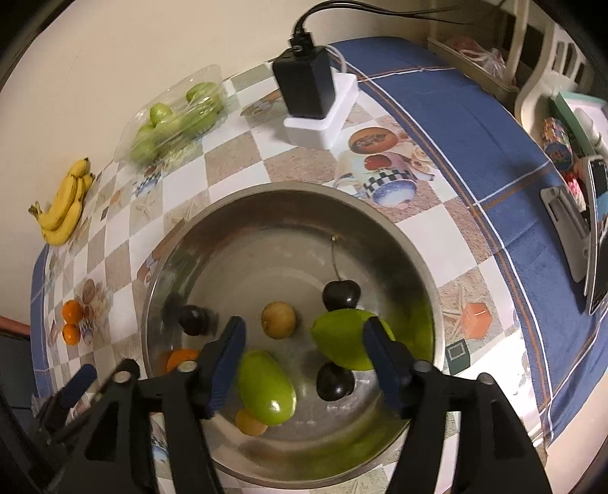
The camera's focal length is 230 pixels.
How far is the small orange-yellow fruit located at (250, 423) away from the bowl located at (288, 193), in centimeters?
17.6 centimeters.
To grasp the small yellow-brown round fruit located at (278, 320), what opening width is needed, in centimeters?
2.5 centimeters.
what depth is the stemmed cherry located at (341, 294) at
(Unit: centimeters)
15.4 centimeters.
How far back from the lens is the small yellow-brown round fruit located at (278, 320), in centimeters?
15.4 centimeters.
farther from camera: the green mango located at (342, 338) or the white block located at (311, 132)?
The white block.
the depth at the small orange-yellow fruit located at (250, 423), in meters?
0.138 meters.
